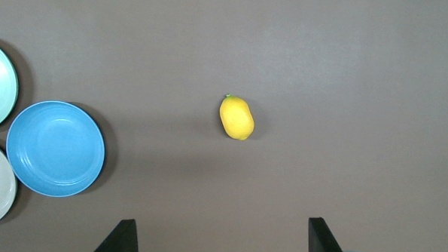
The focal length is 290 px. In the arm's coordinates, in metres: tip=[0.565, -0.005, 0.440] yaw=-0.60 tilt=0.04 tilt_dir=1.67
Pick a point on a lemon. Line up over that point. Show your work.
Lemon: pixel (236, 118)
Where the gripper would land: (239, 130)
Gap right in the picture ≈ -0.005 m
Gap up in the picture ≈ 0.022 m
Picture right, in the arm's axes = (cos(yaw), sin(yaw)) = (cos(-0.60), sin(-0.60)) = (0.825, -0.565)
Picture up, in the arm's axes = (-sin(yaw), cos(yaw)) = (0.565, 0.825)
Move = gap right × picture right + gap up × picture up = -0.005 × (0.825, -0.565) + 0.022 × (0.565, 0.825) = (0.008, 0.021) m
Goal = tip + move = (0.565, -0.005) + (0.008, 0.021) = (0.573, 0.016) m
Distance to move = √(0.008² + 0.021²) = 0.022 m
Already lined up (within 0.02 m)? 0.022 ≥ 0.02, so no
